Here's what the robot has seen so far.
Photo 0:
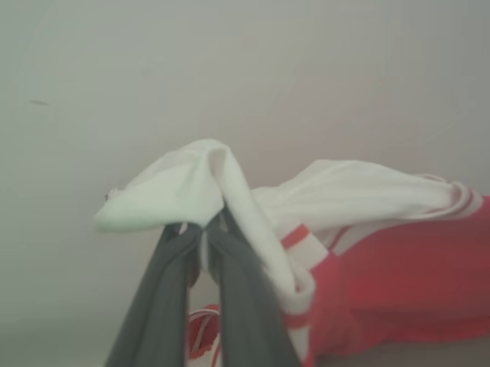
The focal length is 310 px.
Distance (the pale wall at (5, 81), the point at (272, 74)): 8 inches
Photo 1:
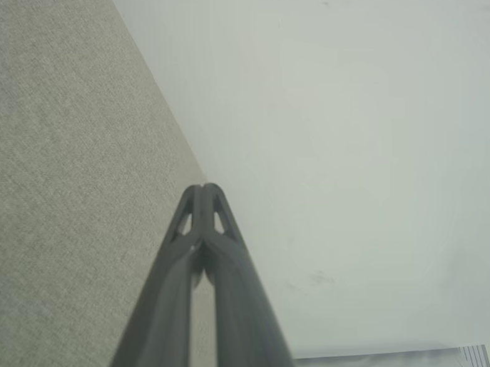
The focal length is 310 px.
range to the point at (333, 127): 25 inches
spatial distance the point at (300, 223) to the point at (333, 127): 11 inches
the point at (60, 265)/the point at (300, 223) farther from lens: The point at (300, 223)
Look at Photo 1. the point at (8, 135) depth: 6 inches
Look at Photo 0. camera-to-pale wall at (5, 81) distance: 8 inches
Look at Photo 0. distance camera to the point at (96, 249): 12 inches
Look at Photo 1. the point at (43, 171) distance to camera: 7 inches
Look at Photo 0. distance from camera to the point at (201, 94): 9 inches
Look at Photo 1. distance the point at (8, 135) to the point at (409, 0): 23 inches
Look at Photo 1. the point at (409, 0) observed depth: 19 inches
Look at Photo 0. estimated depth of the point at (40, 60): 8 inches
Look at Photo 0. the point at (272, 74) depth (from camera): 9 inches
